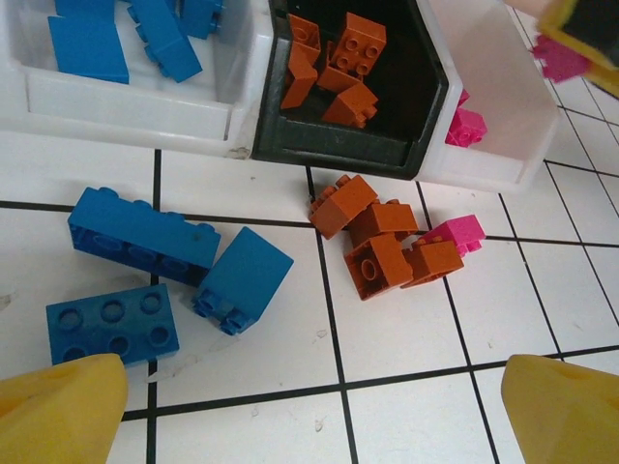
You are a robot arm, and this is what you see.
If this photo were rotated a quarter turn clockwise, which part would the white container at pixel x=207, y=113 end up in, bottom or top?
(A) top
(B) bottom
A

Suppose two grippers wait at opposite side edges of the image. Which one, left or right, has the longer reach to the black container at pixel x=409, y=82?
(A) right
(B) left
B

